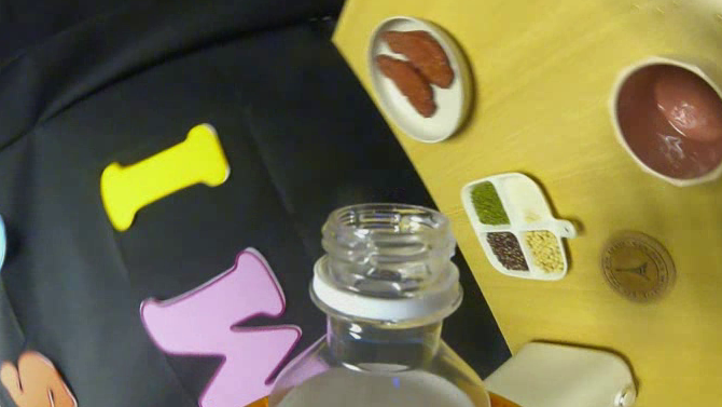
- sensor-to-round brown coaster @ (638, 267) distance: 28.2 cm
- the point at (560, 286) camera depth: 41.9 cm
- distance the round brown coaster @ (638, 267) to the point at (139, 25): 115.7 cm
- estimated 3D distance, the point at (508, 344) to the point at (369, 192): 46.4 cm
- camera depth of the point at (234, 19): 80.6 cm
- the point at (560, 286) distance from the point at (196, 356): 67.0 cm
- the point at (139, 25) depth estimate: 68.3 cm
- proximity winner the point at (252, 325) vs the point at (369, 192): the point at (252, 325)
